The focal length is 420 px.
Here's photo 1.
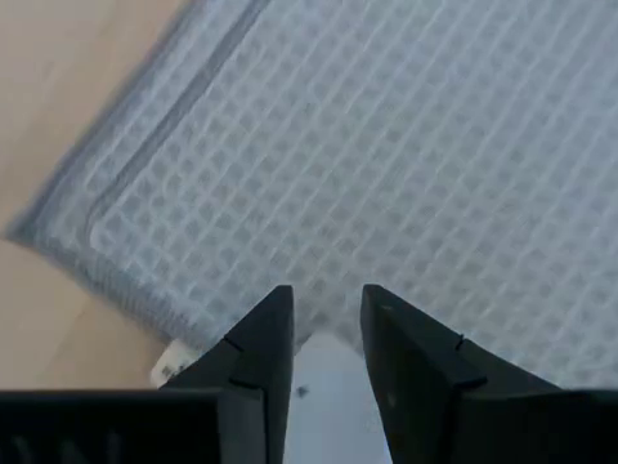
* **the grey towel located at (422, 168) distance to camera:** 136 mm
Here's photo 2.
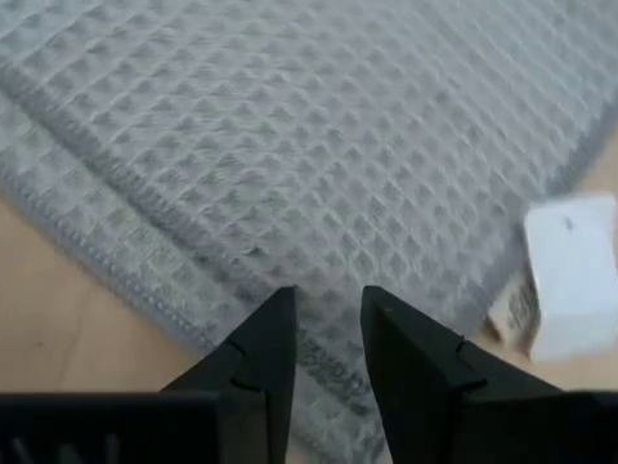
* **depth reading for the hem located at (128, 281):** 103 mm
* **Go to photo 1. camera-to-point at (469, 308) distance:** 130 mm
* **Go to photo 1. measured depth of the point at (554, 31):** 144 mm
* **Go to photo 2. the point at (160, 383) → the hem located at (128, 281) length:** 27 mm
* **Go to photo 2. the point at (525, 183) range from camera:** 142 mm
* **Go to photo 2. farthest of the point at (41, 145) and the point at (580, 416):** The point at (41, 145)
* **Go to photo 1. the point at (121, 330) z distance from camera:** 125 mm
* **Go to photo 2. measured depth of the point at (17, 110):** 102 mm
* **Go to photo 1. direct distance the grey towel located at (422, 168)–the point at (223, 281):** 73 mm
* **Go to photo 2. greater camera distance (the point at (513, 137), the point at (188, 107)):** The point at (513, 137)
